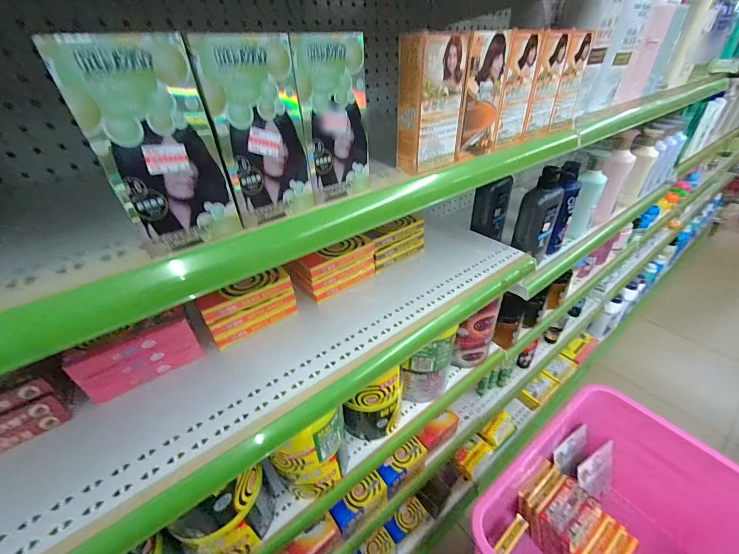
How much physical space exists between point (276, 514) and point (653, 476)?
3.018 ft

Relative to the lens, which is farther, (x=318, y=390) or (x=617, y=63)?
(x=617, y=63)

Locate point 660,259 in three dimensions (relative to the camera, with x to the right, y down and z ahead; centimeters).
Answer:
(200.0, -12.3, 217.8)

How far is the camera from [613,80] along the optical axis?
54.2 cm

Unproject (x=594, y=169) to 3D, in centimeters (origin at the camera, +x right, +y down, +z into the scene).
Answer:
(54.4, -26.0, 76.6)

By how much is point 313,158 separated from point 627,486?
1138mm

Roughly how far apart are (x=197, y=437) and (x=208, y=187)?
293mm

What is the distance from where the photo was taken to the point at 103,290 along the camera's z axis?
19.5 cm

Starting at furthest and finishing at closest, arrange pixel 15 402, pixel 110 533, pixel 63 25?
pixel 15 402 > pixel 110 533 > pixel 63 25

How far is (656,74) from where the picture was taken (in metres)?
0.659

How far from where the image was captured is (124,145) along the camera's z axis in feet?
0.611

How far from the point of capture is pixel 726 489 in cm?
68.4

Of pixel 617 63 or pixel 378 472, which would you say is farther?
pixel 378 472

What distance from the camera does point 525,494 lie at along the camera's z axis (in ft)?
2.577

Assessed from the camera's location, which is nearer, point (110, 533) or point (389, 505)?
point (110, 533)

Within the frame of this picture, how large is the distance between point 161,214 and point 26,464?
39.5cm

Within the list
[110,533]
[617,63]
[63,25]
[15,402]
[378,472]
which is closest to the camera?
[63,25]

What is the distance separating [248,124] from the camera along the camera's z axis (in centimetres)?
22.2

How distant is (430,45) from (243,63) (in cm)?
16.8

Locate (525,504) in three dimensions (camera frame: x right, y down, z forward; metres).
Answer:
(0.383, 0.557, 0.775)

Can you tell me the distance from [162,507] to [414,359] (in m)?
0.429

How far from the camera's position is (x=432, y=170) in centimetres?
35.0

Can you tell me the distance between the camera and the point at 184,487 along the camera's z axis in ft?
1.055
